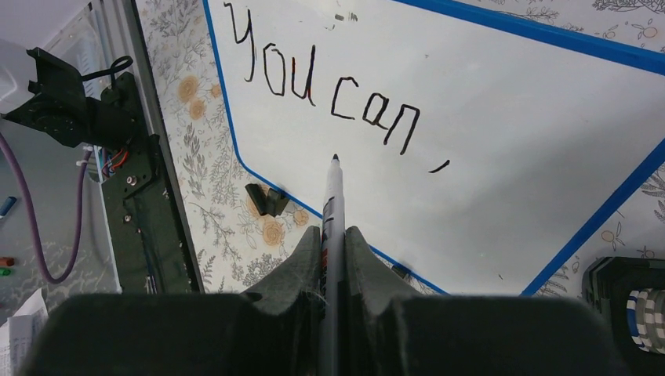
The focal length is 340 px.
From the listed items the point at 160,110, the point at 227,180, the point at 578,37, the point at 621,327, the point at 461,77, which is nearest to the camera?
the point at 578,37

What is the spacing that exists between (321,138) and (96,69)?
1.754 feet

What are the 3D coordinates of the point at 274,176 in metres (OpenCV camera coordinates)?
(-0.063, -0.016, 0.352)

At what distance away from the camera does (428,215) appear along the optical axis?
0.799 feet

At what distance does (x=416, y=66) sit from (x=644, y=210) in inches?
8.79

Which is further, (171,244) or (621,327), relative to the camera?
(171,244)

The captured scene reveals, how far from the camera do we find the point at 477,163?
19.4cm

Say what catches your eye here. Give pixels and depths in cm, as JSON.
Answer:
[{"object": "board", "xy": [510, 117], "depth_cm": 16.6}, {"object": "marker", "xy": [332, 205], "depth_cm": 15.2}, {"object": "lettering", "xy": [335, 99], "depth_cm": 23.6}]

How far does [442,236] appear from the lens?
24.6 centimetres

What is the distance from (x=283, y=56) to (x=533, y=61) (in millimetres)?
161

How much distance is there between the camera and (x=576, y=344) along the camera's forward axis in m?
0.030

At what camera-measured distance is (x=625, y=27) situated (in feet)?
0.924

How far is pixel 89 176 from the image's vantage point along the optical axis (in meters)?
0.536

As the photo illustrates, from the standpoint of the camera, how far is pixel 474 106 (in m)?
0.175

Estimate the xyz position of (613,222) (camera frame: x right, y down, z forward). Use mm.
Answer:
(219, 24, 264)

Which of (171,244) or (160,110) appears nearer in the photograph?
(171,244)

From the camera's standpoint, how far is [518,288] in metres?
0.228

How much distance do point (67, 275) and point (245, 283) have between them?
1.097 feet
